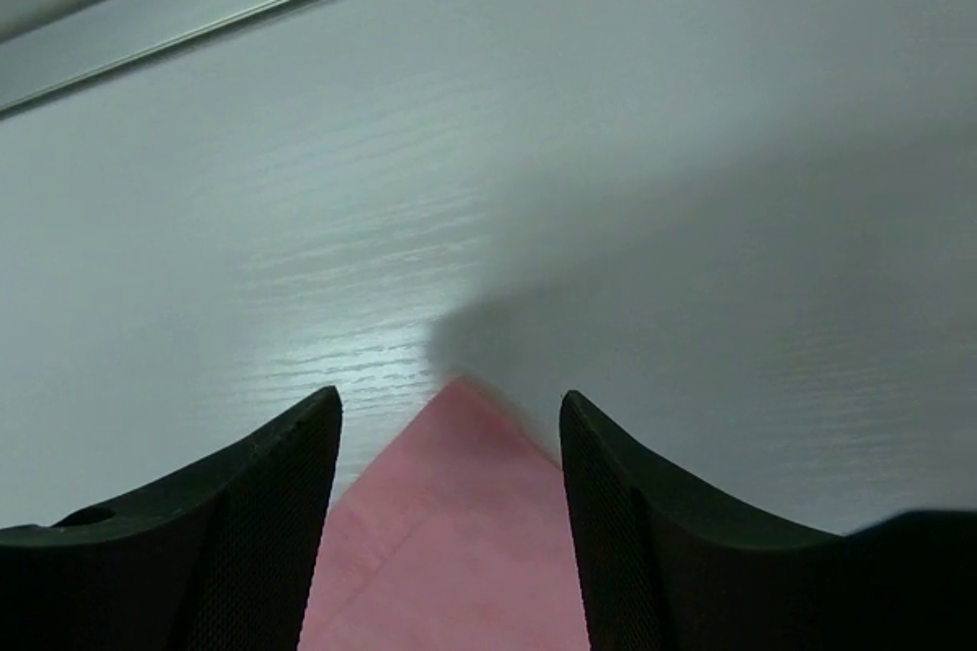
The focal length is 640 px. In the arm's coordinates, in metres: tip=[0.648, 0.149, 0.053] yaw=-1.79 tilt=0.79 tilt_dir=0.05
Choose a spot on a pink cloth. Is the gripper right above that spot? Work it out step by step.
Pink cloth: at (446, 603)
Where the gripper would land: (481, 378)
Gap right in the image: about -0.010 m
Gap up in the image: about -0.069 m
Image right, in the arm's axes = (cos(yaw), sin(yaw)) = (cos(-1.79), sin(-1.79)) = (-0.217, -0.976)
Image up, in the arm's axes = (-sin(yaw), cos(yaw)) = (0.976, -0.217)
Move = gap right * image right + gap up * image up = -0.010 * (-0.217, -0.976) + (-0.069) * (0.976, -0.217) = (-0.065, 0.025) m
Goal = tip + move = (0.648, 0.149) + (-0.065, 0.025) = (0.583, 0.174) m
Length of the move = sqrt((-0.065)^2 + 0.025^2) = 0.070 m
Lined up (within 0.02 m)? 0.070 >= 0.02, so no
